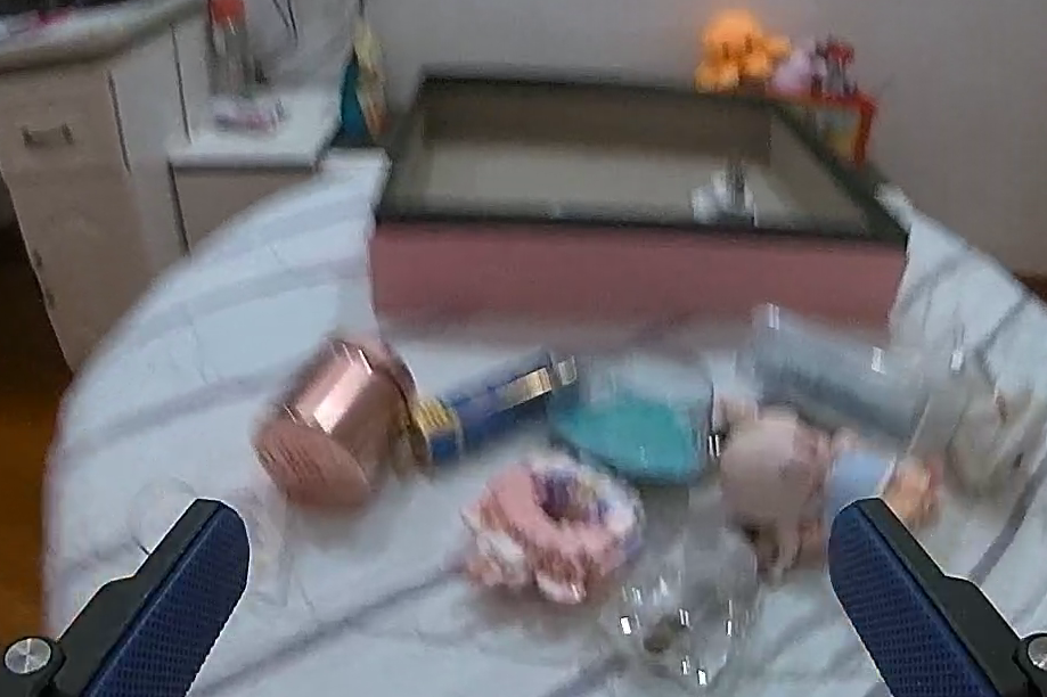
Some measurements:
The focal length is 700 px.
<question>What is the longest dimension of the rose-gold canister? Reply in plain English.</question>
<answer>Approximately 6.4 cm.</answer>
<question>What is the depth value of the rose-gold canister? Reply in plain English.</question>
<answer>It's about 21.4 cm away.</answer>
